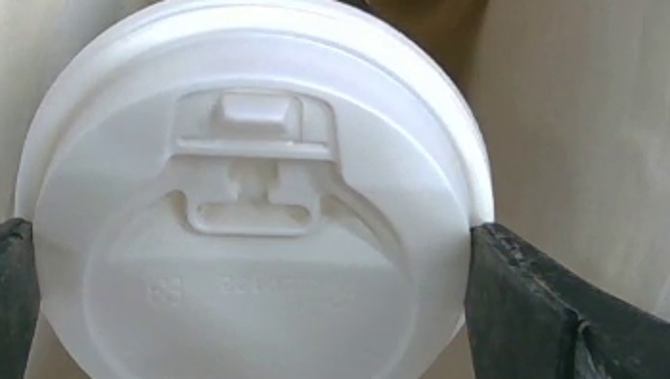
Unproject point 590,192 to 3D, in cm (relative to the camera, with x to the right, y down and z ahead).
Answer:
(5.7, 0.0, 19.0)

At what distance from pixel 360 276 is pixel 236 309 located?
23mm

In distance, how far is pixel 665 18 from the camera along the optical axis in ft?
0.556

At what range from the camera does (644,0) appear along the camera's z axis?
0.177 meters

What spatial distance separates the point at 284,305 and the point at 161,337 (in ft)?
0.076

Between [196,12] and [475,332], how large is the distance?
7.1 centimetres

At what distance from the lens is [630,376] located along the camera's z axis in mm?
83

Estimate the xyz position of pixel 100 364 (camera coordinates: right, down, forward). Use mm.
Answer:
(-43, 32, 152)

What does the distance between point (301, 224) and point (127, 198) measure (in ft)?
0.096

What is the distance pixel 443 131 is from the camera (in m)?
0.140

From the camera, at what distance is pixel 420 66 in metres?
0.139

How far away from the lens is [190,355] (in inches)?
6.02

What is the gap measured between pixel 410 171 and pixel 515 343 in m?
0.032

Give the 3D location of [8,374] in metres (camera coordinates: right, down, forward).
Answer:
(-0.052, 0.029, 0.131)

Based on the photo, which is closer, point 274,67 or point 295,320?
point 274,67

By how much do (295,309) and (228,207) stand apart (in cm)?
2.4

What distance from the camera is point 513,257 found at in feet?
0.419

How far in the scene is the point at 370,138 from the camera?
132mm

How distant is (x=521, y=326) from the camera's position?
118 mm
